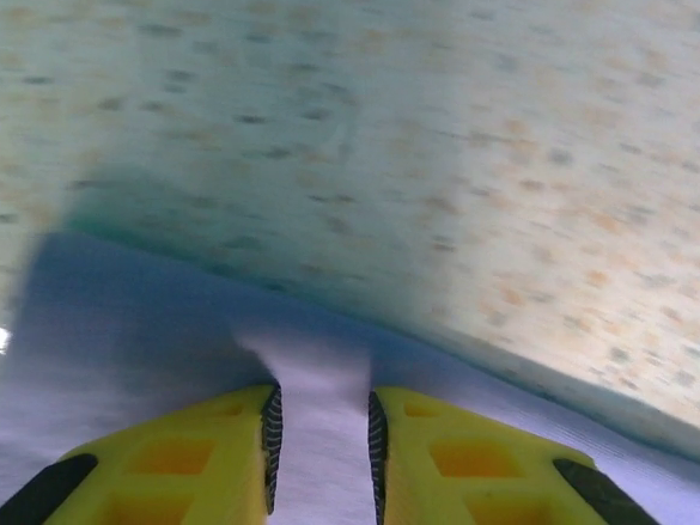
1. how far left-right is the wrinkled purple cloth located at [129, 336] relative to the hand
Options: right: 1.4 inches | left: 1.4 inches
left: 1.4 inches
